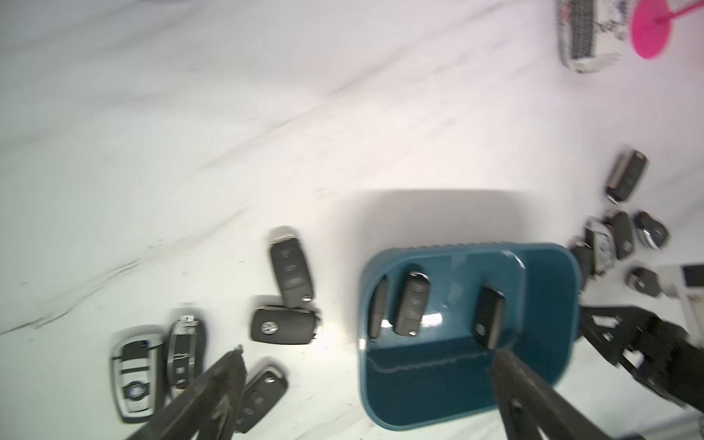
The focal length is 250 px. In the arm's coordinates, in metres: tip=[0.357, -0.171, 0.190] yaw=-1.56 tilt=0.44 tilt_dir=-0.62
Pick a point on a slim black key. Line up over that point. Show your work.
Slim black key: at (289, 263)
Going straight down, the gripper lands at: (316, 251)
Error right in the picture ≈ -0.027 m
Error up in the picture ≈ -0.005 m
Picture right, in the arm's axes = (cos(yaw), sin(yaw)) = (cos(-1.56), sin(-1.56)) = (0.011, -1.000)
Picture up, in the arm's axes = (-sin(yaw), cos(yaw)) = (1.000, 0.011)
Move = error right * picture right + error up * picture up = -0.027 * (0.011, -1.000) + (-0.005) * (1.000, 0.011) = (-0.005, 0.027) m
Goal = tip + move = (0.357, -0.171) + (-0.005, 0.027) = (0.352, -0.144) m
Length of the move = sqrt((-0.005)^2 + 0.027^2) = 0.027 m
Lined up to begin with (within 0.02 m)? 0.027 >= 0.02, so no
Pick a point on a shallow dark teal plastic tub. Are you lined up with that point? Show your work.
Shallow dark teal plastic tub: at (424, 376)
Going straight down, the gripper lands at: (316, 251)
Error right in the picture ≈ 0.115 m
Error up in the picture ≈ -0.137 m
Picture right, in the arm's axes = (cos(yaw), sin(yaw)) = (cos(-1.56), sin(-1.56)) = (0.011, -1.000)
Picture up, in the arm's axes = (-sin(yaw), cos(yaw)) = (1.000, 0.011)
Move = error right * picture right + error up * picture up = 0.115 * (0.011, -1.000) + (-0.137) * (1.000, 0.011) = (-0.136, -0.117) m
Goal = tip + move = (0.357, -0.171) + (-0.136, -0.117) = (0.221, -0.288) m
Length of the move = sqrt((-0.136)^2 + (-0.117)^2) = 0.179 m
Lined up (within 0.02 m)? 0.179 >= 0.02, so no
